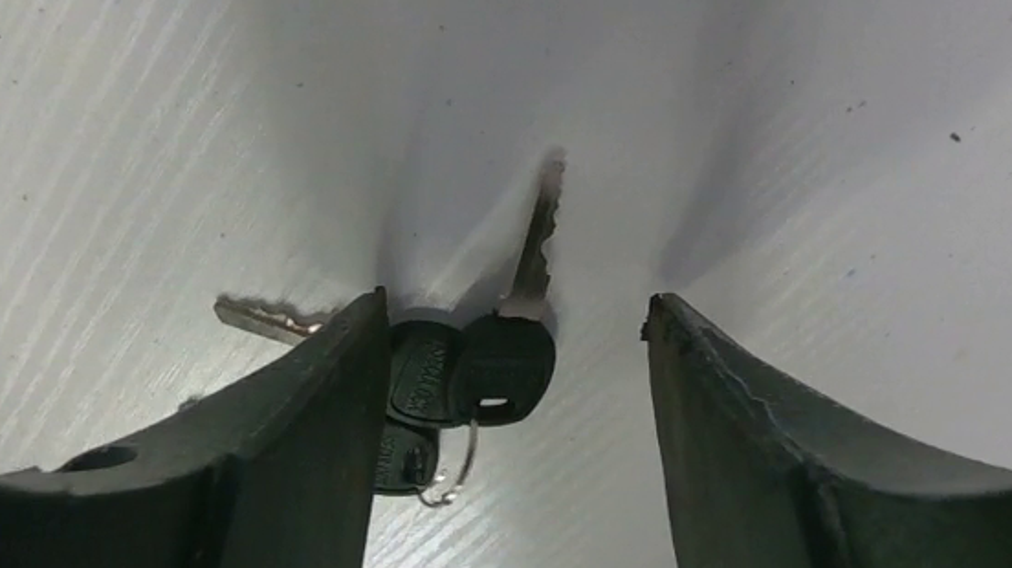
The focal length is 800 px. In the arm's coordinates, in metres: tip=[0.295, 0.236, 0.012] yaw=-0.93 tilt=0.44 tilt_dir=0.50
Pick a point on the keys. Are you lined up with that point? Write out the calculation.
Keys: at (461, 382)
Spot straight below the gripper: (515, 293)
Error right in the image ≈ -0.011 m
Error up in the image ≈ -0.016 m
Image right, in the arm's axes = (cos(yaw), sin(yaw)) = (cos(-0.93), sin(-0.93)) = (0.598, -0.802)
Image up, in the arm's axes = (-sin(yaw), cos(yaw)) = (0.802, 0.598)
Move = error right × image right + error up × image up = -0.011 × (0.598, -0.802) + (-0.016) × (0.802, 0.598) = (-0.019, -0.001) m
Goal = tip + move = (0.295, 0.236) + (-0.019, -0.001) = (0.276, 0.235) m
Distance to move = √((-0.019)² + (-0.001)²) = 0.019 m
Lined up (within 0.02 m)? 0.019 < 0.02, so yes
